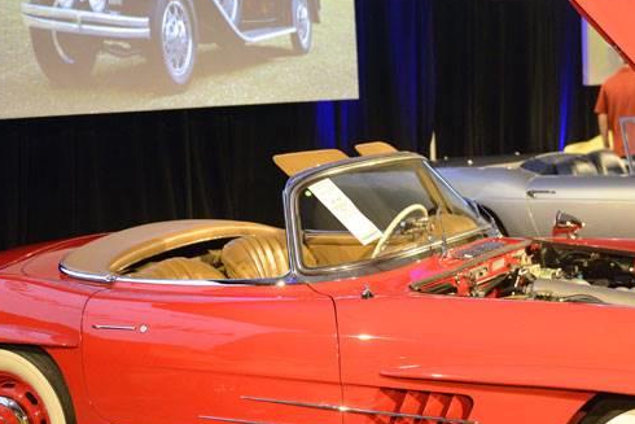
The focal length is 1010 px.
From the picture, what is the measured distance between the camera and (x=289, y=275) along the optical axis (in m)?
3.02

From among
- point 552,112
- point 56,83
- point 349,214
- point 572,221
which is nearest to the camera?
point 349,214

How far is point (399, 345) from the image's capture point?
2.65m

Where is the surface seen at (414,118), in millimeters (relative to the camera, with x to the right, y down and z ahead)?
(843, -813, 8783)

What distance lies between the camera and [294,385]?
2.80 metres

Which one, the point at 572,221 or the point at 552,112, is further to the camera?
the point at 552,112

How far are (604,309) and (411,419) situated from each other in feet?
1.90

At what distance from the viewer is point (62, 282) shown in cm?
338

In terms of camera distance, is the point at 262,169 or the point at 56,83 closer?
the point at 56,83

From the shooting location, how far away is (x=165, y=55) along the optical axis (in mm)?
5976

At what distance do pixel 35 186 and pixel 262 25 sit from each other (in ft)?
5.93

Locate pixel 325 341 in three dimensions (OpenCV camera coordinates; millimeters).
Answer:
(25, 352, 2757)

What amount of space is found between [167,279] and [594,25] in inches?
60.4

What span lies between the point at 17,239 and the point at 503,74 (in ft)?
19.1

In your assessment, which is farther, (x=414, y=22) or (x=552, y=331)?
(x=414, y=22)

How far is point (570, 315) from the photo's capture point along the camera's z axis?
2.56m

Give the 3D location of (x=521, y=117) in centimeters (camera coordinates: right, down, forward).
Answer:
(214, -99, 1046)

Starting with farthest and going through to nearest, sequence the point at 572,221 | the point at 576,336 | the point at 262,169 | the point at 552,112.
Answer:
the point at 552,112, the point at 262,169, the point at 572,221, the point at 576,336

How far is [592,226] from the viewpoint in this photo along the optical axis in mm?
5593

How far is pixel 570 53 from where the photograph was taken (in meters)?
11.3

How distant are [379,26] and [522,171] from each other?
106 inches

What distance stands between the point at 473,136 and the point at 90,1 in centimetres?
495

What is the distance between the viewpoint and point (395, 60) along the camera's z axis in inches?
335
